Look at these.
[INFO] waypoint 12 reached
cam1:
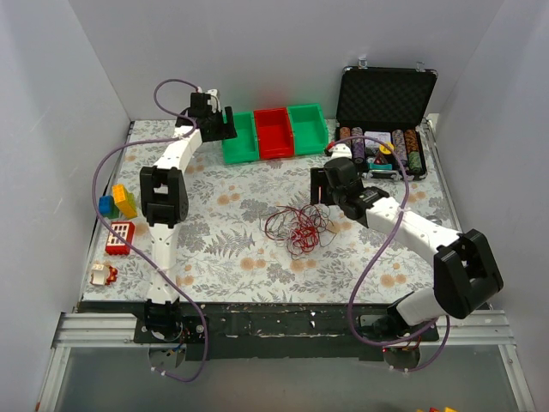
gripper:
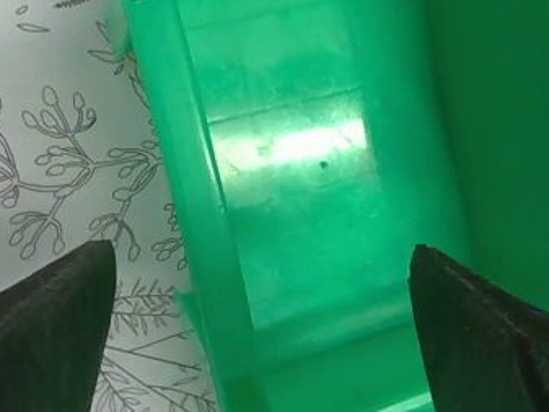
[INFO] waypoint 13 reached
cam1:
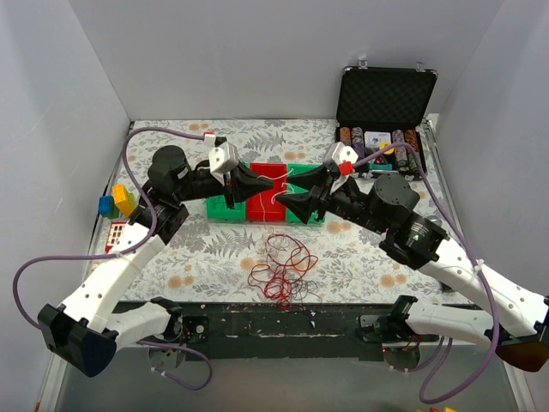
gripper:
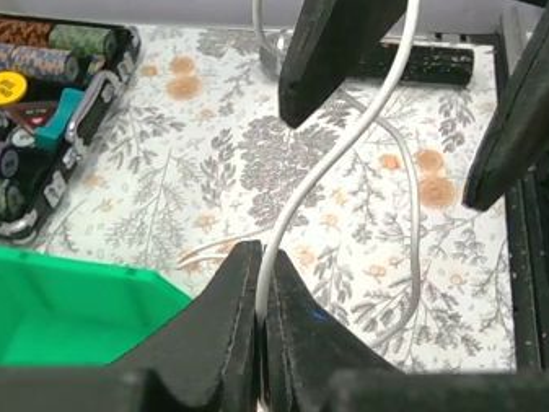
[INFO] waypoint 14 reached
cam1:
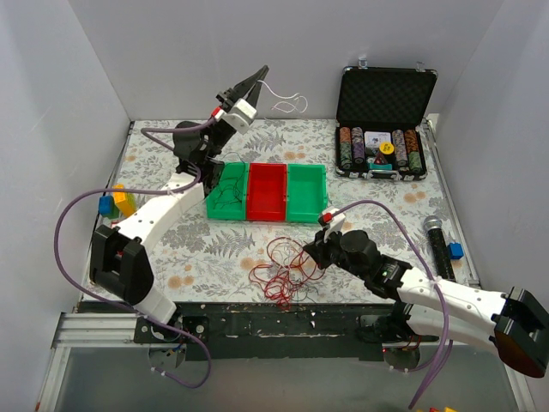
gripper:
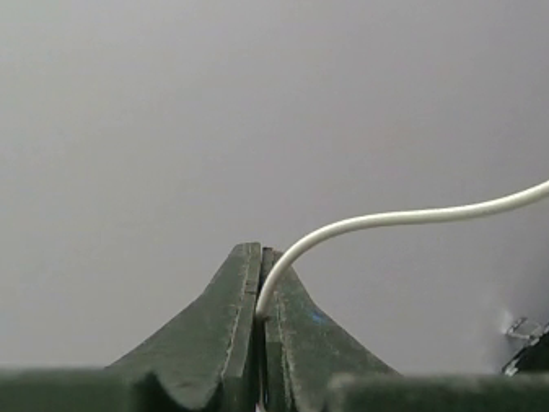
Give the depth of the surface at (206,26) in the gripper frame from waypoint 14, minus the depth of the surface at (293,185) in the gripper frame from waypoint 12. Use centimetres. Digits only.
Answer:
34.3
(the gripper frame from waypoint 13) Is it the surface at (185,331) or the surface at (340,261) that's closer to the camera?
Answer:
surface at (185,331)
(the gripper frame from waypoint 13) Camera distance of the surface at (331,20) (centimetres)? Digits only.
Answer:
13.7
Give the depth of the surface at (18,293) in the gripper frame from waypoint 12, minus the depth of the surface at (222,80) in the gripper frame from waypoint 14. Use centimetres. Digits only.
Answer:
-45.3
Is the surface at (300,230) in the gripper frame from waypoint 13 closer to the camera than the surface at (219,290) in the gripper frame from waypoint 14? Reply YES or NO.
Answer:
NO.
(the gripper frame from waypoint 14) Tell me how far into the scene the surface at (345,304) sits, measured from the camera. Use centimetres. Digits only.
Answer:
56.5
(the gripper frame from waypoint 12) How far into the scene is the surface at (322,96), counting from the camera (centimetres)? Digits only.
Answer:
21.9
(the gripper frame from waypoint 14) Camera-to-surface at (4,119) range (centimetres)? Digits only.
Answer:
49.4
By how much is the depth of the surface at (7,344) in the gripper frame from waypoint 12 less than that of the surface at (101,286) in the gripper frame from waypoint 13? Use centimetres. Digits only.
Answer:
40.2
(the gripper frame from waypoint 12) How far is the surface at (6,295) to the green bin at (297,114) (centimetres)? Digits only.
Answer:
13.1
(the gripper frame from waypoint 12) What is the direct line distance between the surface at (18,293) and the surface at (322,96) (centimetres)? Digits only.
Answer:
13.7
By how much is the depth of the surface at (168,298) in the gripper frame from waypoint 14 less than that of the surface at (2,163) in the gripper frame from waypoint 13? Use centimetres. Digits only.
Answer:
9.7
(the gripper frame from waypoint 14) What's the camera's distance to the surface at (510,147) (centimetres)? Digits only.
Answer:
66.0
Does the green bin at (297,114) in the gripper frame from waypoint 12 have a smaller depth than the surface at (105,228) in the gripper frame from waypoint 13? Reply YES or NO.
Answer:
YES.
